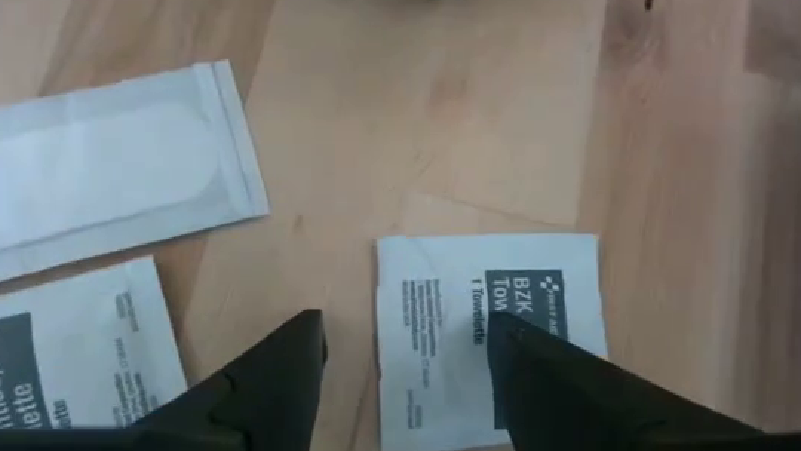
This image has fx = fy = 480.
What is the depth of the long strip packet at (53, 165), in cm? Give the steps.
Actual span ~ 3.6 cm
Edge pixels: (37, 99), (77, 261)
Apparent span = sqrt((77 - 37)**2 + (261 - 99)**2) = 167 px
Distance from the camera = focal length * actual span / apparent span = 480 * 3.6 / 167 = 10.3 cm
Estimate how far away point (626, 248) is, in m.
0.116
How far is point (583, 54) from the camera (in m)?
0.122
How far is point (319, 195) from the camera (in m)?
0.107
